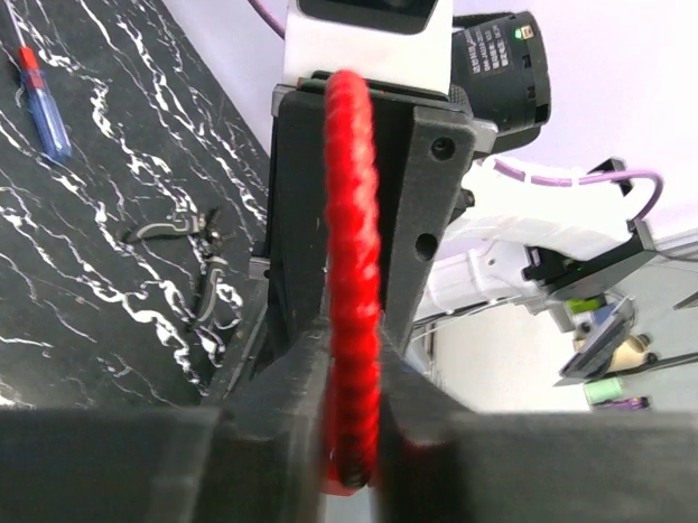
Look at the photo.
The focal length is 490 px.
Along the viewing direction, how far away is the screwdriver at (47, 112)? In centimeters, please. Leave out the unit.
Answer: 43.3
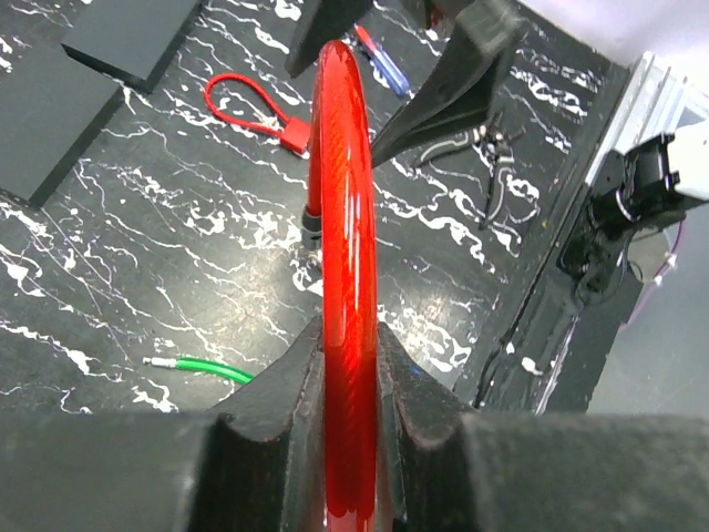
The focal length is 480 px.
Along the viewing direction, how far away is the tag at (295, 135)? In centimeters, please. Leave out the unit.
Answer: 55.5
